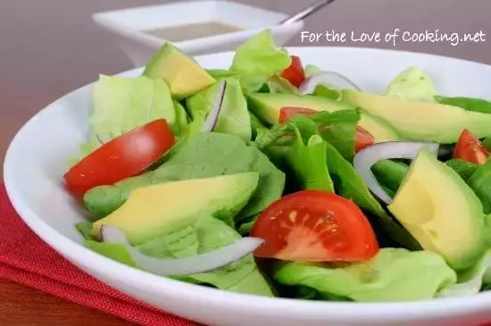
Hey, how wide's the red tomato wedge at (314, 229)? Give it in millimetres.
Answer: It measures about 29 mm.
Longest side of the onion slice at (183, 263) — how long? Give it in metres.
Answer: It's about 0.063 m long.
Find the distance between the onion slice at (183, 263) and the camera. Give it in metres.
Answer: 0.455 m, roughly.
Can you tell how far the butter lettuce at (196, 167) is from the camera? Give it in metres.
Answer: I'd say 0.516 m.
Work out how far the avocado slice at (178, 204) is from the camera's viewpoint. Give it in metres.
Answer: Roughly 0.486 m.
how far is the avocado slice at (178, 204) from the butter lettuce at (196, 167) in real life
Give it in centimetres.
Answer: That's roughly 3.5 cm.
